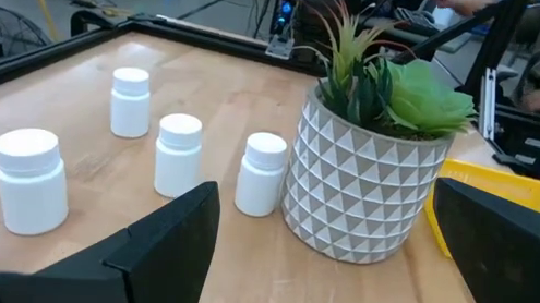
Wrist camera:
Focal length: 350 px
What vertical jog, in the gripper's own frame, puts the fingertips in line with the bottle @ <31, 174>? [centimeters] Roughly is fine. The gripper's vertical error to the bottle @ <31, 174>, expressed in its own frame, is 5 centimeters down.
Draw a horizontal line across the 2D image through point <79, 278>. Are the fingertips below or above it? The fingertips appear above point <79, 278> in the 2D image.
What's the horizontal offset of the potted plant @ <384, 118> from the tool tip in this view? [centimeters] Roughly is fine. Estimate: 6 centimeters right.
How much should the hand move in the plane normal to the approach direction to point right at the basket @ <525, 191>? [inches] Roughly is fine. The sideways and vertical offset from the gripper's axis to the basket @ <525, 191> is 10 inches right and 6 inches down.
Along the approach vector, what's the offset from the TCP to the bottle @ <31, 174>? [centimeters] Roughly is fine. Around 11 centimeters to go.
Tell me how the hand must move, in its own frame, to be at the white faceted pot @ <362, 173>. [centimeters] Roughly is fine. The gripper should go 4 centimeters right, 7 centimeters down and 14 centimeters forward.
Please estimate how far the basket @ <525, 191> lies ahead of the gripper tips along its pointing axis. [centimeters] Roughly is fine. It's 25 centimeters.
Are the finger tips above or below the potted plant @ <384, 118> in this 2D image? In the 2D image, the finger tips are below the potted plant @ <384, 118>.
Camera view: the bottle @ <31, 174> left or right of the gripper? left
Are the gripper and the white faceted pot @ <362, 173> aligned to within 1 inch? Nope
